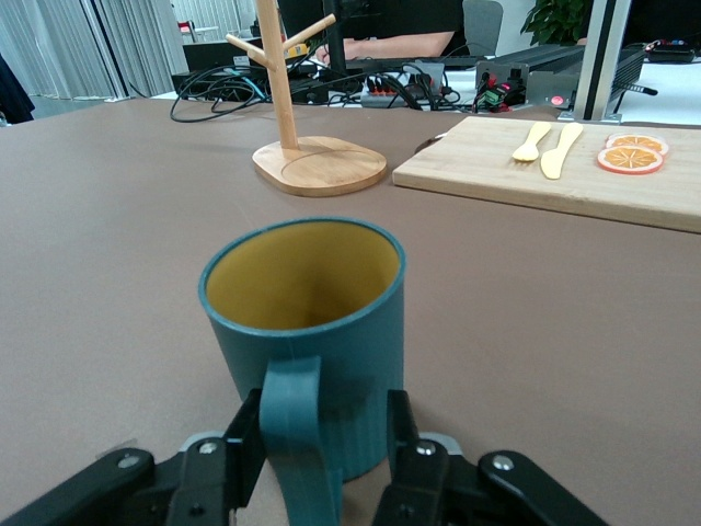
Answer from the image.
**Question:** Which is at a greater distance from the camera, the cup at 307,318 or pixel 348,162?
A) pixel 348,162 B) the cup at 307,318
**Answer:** A

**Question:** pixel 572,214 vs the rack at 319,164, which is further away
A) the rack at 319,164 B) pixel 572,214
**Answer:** A

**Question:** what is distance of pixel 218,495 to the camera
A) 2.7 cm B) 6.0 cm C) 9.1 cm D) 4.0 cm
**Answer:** C

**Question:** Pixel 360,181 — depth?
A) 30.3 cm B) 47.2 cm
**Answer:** B

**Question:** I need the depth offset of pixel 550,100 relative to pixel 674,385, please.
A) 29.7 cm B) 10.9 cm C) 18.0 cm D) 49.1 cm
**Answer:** D

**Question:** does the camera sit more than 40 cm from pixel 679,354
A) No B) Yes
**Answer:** A

